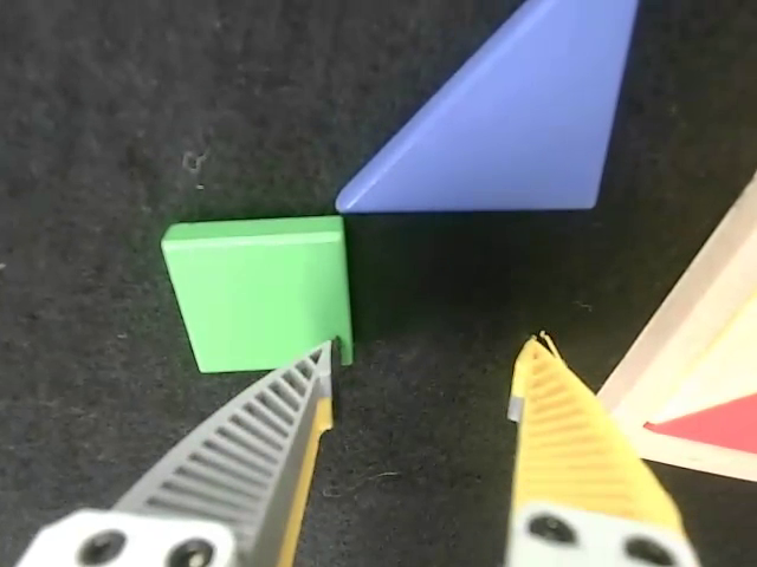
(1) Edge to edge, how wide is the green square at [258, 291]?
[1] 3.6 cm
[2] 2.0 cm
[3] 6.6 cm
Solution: 1
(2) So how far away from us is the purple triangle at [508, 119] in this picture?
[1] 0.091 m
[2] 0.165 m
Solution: 1
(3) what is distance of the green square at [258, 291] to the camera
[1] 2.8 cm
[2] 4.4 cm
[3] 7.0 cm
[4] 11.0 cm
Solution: 4
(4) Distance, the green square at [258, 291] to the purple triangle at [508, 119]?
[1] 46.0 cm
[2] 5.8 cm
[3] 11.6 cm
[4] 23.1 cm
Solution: 2
